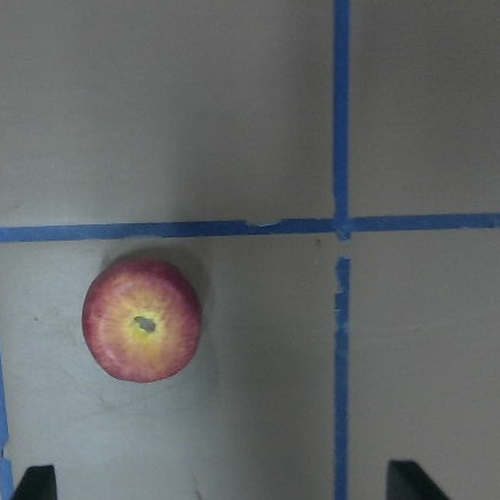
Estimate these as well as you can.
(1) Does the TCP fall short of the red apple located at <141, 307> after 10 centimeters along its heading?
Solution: Yes
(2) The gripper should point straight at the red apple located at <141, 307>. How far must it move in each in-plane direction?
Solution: Left 3.4 centimeters; up 2.5 centimeters
